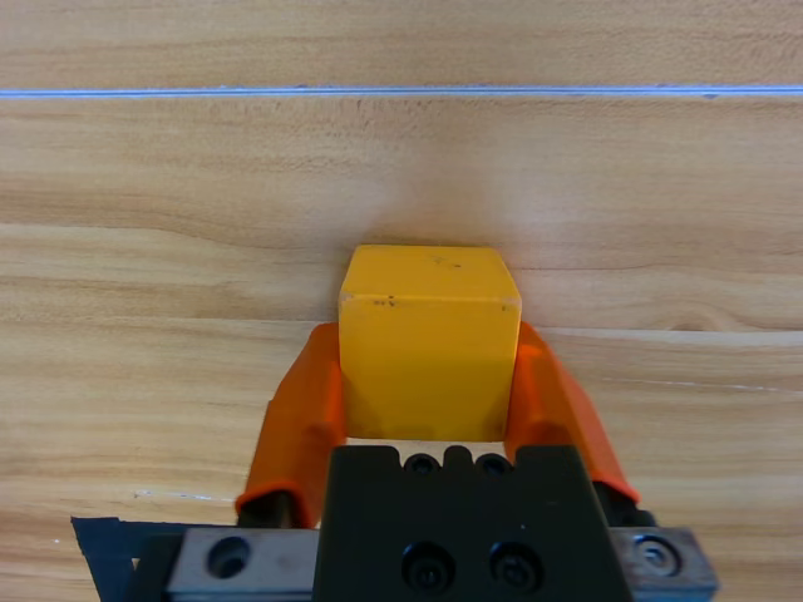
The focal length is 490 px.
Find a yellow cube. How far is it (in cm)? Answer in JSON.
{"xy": [430, 314], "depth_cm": 11.0}
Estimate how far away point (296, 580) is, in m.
0.070
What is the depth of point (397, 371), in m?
0.116
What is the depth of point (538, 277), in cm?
14.5
